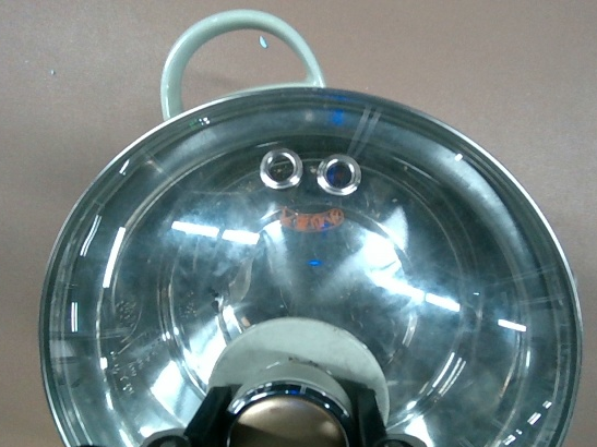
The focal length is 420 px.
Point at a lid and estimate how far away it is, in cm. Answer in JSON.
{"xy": [335, 207], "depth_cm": 17.6}
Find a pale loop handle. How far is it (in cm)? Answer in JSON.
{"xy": [170, 73], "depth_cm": 18.2}
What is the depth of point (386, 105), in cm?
15.9
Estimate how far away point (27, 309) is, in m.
0.330
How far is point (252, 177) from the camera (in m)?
0.175
